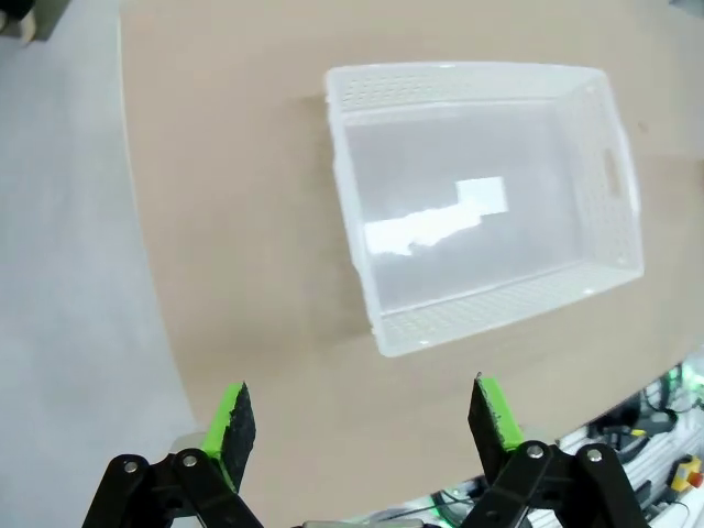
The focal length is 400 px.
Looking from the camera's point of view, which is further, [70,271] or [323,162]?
[70,271]

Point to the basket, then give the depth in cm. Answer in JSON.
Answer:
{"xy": [485, 198], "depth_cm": 36.6}

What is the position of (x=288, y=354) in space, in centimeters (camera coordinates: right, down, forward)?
(-5.5, 7.5, 34.2)

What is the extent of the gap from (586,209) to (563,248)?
0.053m

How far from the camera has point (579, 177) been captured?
38.3 cm

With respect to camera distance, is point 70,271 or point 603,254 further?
point 70,271

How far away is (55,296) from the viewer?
2.178ft

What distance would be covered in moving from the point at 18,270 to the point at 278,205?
72.2 cm

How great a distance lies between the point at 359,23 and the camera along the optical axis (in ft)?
1.092

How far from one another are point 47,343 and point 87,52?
62.7 centimetres

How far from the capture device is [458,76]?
0.294 m

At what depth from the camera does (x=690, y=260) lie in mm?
438

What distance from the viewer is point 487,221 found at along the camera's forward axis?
36.8 centimetres

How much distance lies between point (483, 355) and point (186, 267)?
0.957ft

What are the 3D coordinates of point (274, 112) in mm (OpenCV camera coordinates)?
(-67, -137, 326)

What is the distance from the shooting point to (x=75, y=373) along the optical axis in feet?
2.251

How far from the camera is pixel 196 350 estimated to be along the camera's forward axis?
1.075 ft

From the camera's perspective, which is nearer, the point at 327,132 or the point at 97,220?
the point at 327,132
